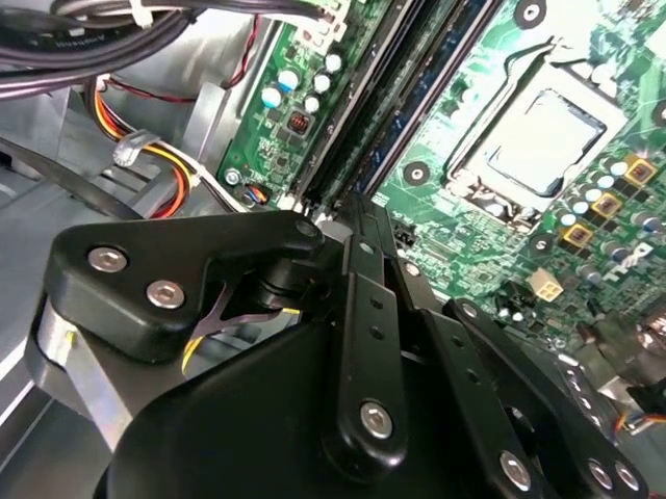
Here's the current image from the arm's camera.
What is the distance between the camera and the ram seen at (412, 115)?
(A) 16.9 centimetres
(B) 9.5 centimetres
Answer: (A)
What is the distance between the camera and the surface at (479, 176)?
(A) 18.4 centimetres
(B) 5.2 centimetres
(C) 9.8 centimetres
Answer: (A)
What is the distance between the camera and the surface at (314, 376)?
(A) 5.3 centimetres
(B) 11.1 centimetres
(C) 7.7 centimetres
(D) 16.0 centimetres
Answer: (C)
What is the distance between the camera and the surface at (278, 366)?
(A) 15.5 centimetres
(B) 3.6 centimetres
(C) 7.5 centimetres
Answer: (C)
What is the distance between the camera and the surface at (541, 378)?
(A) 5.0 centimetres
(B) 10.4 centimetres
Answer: (B)
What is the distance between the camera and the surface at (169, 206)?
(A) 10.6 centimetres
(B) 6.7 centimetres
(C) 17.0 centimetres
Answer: (C)
